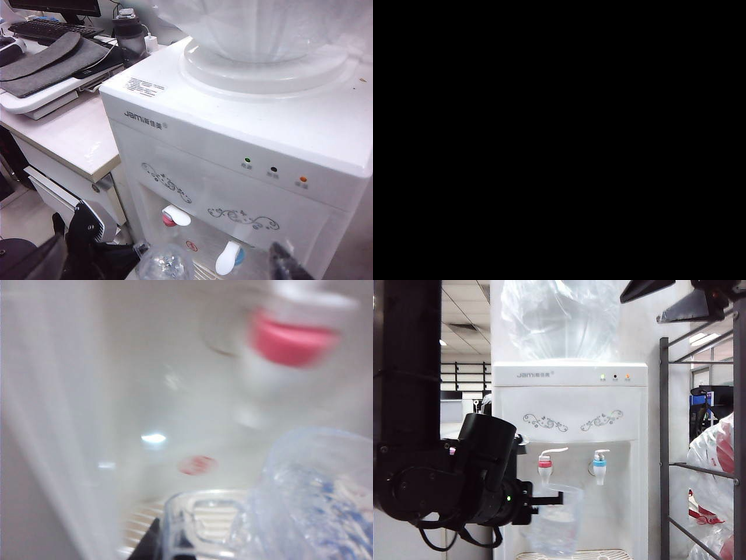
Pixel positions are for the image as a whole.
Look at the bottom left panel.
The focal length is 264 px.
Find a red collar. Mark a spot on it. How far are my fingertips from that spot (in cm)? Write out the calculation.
Where the fingertips would meet: pixel (165, 526), depth ≈ 9.5 cm
Red collar: pixel (291, 341), depth ≈ 7.7 cm
Forward = object depth − fingertip depth = 7.7 − 9.5 = -1.8 cm
Right of the fingertips ≈ 3.8 cm
Down from the fingertips ≈ -6.1 cm
Distance = √(forward² + right² + down²) = √((-1.8)² + 3.8² + (-6.1)²) = 7.4 cm
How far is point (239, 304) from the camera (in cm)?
12.2
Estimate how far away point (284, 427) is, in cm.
19.6
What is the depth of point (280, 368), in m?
0.084
